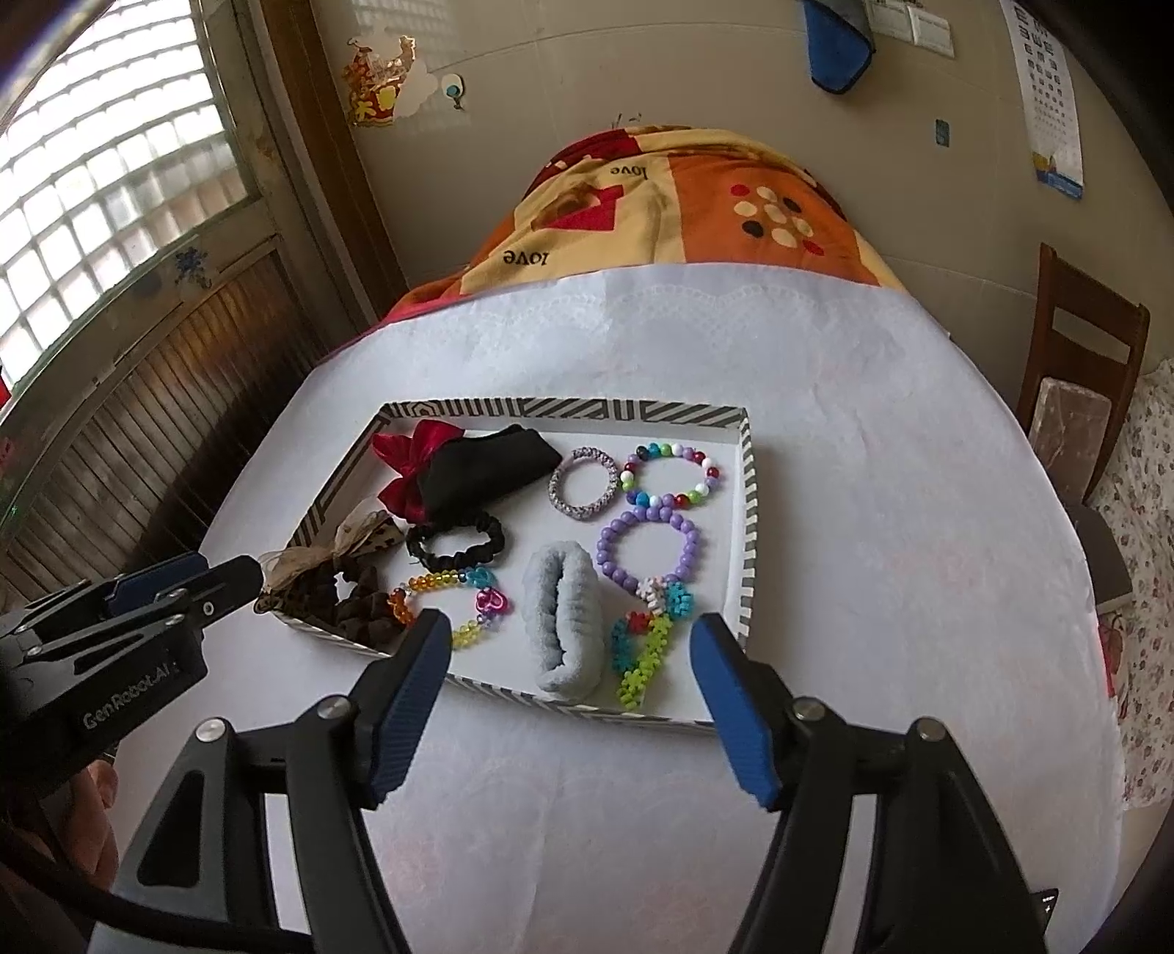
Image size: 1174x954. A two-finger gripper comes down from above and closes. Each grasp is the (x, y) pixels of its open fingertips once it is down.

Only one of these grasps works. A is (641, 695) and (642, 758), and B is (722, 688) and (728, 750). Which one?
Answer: A

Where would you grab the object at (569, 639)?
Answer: [[503, 667], [641, 643]]

